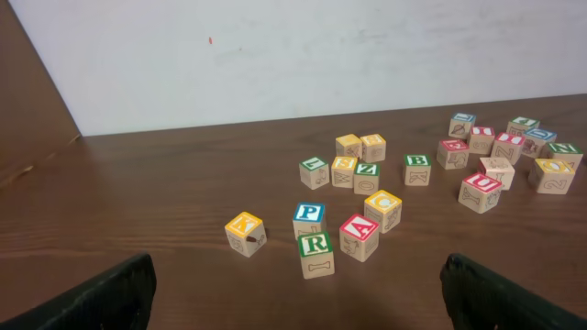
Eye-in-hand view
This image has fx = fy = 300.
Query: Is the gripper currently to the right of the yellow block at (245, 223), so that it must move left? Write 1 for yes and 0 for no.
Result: 1
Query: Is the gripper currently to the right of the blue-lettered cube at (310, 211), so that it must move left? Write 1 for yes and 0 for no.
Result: 0
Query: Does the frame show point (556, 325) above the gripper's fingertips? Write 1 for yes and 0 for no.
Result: 0.
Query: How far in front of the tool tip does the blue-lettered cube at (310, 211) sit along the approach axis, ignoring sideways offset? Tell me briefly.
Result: About 0.19 m along the axis.
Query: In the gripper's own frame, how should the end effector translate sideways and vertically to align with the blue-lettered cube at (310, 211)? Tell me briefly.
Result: Move the gripper 0.02 m right and 0.11 m down.
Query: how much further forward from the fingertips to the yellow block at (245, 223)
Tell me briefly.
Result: Around 0.18 m forward.
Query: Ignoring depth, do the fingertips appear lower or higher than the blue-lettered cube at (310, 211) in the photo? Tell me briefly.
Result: In the photo, the fingertips appear lower than the blue-lettered cube at (310, 211).
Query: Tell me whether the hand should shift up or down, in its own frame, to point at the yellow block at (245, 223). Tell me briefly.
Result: Shift down.
